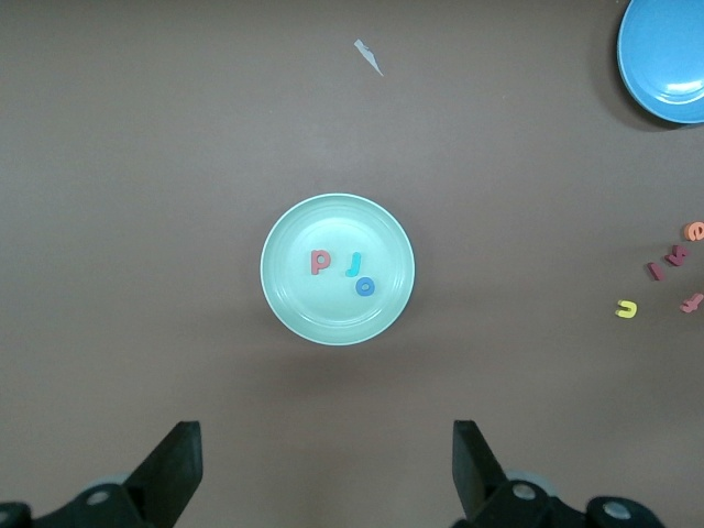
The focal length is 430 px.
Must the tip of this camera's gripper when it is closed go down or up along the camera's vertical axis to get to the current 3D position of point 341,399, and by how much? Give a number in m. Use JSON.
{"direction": "down", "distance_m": 0.121}

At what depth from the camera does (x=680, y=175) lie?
0.573 m

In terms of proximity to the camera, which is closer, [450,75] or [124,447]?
[450,75]

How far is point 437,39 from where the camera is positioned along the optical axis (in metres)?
0.540

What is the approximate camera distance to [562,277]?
1.917 feet

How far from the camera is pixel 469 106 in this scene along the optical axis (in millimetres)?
552

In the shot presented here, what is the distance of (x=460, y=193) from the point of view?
1.855 feet

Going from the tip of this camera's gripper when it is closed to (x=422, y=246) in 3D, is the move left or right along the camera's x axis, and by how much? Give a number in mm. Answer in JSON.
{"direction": "right", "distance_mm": 101}

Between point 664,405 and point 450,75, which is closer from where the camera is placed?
point 450,75

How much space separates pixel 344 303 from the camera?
569 millimetres

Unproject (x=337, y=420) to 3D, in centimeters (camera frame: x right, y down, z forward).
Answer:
(-2.6, 21.4, 59.8)

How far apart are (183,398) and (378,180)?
1.313 feet

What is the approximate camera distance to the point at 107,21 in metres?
0.523

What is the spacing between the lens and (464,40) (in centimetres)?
54.1

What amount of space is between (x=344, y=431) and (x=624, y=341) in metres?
0.416

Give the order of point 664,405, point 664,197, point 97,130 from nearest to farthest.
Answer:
point 97,130, point 664,197, point 664,405

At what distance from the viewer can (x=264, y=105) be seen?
1.779 feet

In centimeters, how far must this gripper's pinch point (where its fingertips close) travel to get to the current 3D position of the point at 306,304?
40.6

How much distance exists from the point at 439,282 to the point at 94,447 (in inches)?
20.97

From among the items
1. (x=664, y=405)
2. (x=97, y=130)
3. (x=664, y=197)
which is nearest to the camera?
(x=97, y=130)

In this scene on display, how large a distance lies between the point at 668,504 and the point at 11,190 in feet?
3.349

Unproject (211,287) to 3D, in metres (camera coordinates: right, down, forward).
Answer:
(-0.192, 0.025, 0.569)

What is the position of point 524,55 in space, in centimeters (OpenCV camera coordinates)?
(21.8, -27.5, 54.6)

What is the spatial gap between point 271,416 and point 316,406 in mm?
65

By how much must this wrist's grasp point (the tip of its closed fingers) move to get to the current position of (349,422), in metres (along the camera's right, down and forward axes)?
(0.002, 0.155, 0.435)

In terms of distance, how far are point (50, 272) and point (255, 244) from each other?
10.82 inches
